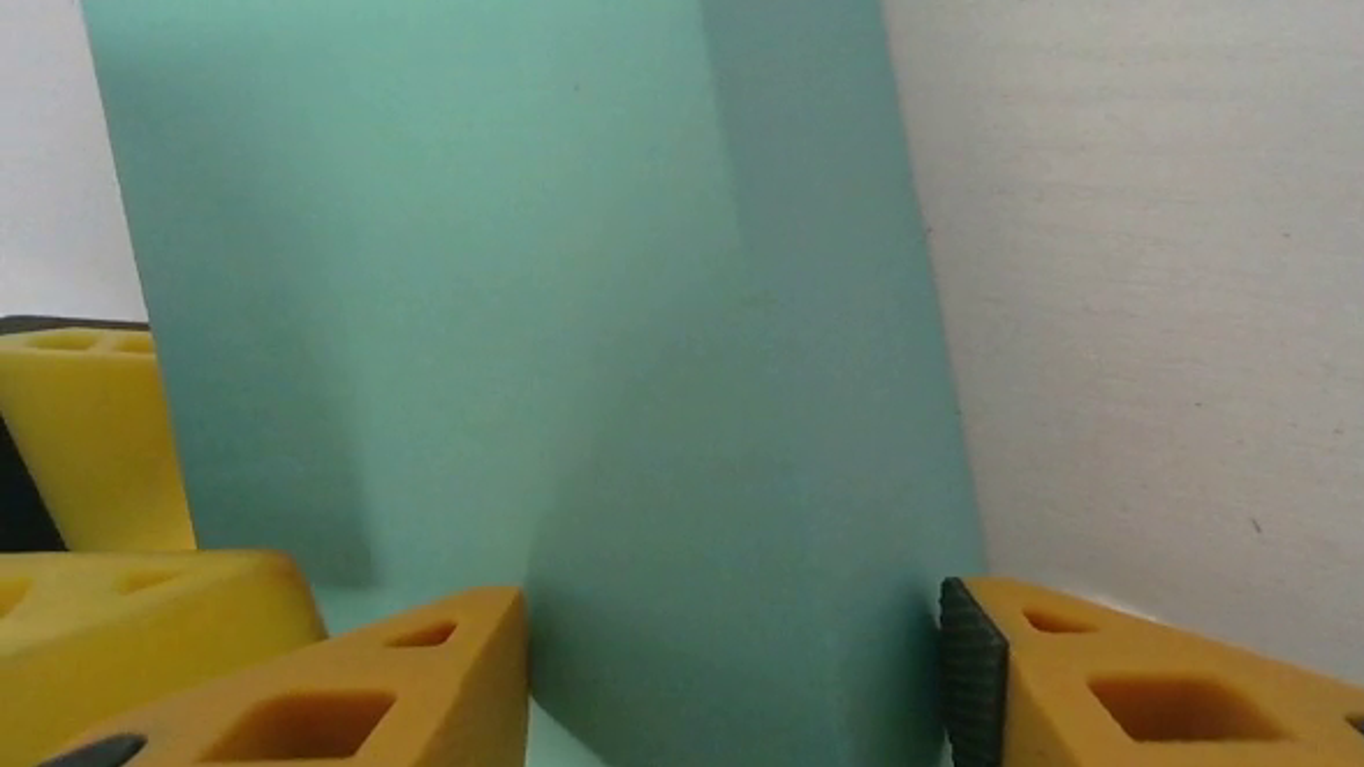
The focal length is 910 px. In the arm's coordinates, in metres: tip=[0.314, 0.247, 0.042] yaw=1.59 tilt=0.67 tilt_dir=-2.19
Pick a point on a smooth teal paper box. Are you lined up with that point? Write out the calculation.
Smooth teal paper box: pixel (492, 59)
Where the gripper would land if it went straight down: (754, 632)
Gap right in the picture ~ -0.015 m
Gap up in the picture ~ 0.057 m
Picture right, in the arm's axes = (cos(yaw), sin(yaw)) = (cos(1.59), sin(1.59)) = (-0.019, 1.000)
Picture up, in the arm's axes = (-sin(yaw), cos(yaw)) = (-1.000, -0.019)
Move = gap right * picture right + gap up * picture up = -0.015 * (-0.019, 1.000) + 0.057 * (-1.000, -0.019) = (-0.057, -0.016) m
Goal = tip + move = (0.314, 0.247) + (-0.057, -0.016) = (0.257, 0.231) m
Length of the move = sqrt((-0.057)**2 + (-0.016)**2) = 0.059 m
Lined up (within 0.02 m)? 0.059 >= 0.02, so no
